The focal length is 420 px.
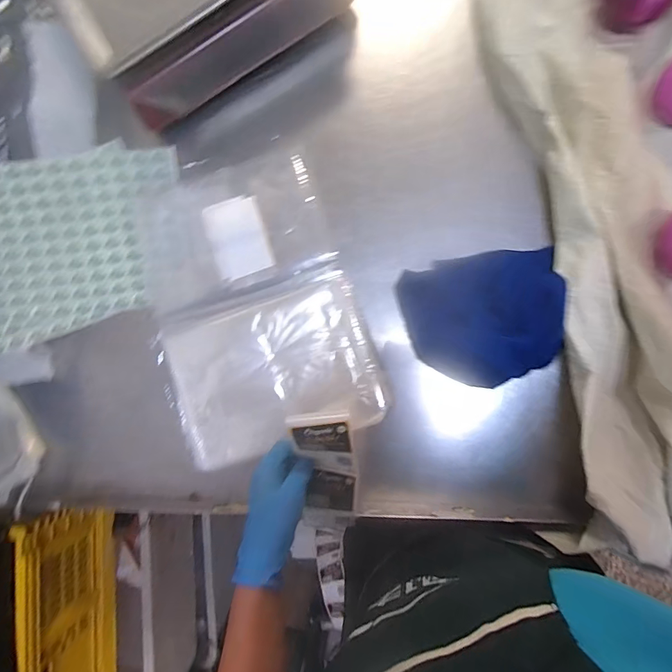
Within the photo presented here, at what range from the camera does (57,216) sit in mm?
566

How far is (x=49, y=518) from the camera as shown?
700mm

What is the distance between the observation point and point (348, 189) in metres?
0.56

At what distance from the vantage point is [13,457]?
0.56 metres

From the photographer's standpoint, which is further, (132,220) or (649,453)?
(132,220)

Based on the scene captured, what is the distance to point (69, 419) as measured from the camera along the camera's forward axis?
611 millimetres

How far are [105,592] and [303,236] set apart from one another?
820 mm

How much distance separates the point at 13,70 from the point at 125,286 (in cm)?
36.7

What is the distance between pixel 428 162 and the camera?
21.56 inches

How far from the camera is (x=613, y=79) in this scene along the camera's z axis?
477 mm

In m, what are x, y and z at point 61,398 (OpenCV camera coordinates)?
(-0.397, 0.090, 0.603)

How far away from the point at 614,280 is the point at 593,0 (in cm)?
34.0

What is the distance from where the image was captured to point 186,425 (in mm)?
556

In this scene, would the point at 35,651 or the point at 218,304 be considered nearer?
the point at 218,304

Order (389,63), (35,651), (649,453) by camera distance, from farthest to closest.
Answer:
(35,651) → (389,63) → (649,453)

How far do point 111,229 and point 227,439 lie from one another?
1.068 ft

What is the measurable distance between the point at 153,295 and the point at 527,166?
51.2 cm

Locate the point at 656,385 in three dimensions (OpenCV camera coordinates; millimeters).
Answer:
(340, 52, 451)

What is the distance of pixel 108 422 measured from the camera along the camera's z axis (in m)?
0.60

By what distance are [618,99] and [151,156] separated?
22.61 inches

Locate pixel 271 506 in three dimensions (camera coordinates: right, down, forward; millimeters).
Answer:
(-67, 176, 437)

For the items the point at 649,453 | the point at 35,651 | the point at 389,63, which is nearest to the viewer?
the point at 649,453

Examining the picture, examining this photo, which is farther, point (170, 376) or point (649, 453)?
point (170, 376)
